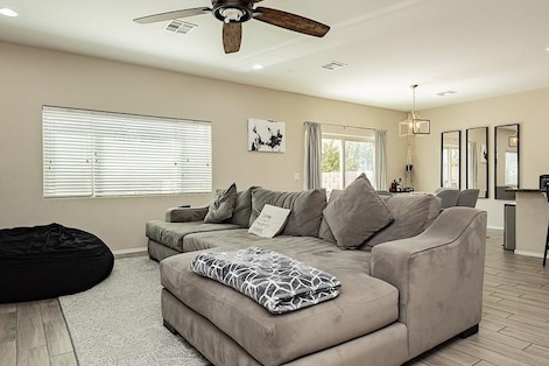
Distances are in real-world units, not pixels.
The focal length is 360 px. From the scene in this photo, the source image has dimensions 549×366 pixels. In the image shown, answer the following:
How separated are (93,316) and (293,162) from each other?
5.02 meters

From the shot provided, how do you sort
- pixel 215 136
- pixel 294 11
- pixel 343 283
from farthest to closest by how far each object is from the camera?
1. pixel 215 136
2. pixel 294 11
3. pixel 343 283

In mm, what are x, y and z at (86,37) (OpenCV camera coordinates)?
(-2226, -1718, 4053)

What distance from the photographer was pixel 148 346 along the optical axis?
85.9 inches

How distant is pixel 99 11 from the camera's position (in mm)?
3413

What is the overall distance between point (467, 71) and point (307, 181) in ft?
10.6

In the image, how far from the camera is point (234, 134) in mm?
6208

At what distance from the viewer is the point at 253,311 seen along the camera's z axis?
1583mm

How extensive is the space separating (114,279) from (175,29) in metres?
2.81

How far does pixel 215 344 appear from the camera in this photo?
6.00 feet

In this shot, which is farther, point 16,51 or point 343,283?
point 16,51

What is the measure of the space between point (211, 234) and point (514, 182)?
659 centimetres

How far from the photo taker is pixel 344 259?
2.47m

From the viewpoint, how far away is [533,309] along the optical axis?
3.06 m

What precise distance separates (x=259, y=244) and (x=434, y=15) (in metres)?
2.94

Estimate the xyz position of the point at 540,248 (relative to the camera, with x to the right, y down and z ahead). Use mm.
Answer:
(3584, 897, 5155)

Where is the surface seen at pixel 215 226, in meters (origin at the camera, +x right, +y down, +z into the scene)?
(-0.72, 0.52, 4.19)

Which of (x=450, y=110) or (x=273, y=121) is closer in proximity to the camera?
(x=273, y=121)

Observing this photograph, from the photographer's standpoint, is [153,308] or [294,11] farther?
[294,11]

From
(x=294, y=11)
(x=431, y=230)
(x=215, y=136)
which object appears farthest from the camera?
(x=215, y=136)

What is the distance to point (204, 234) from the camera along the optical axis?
367cm

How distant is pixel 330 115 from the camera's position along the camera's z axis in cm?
773

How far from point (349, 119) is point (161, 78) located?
14.4ft
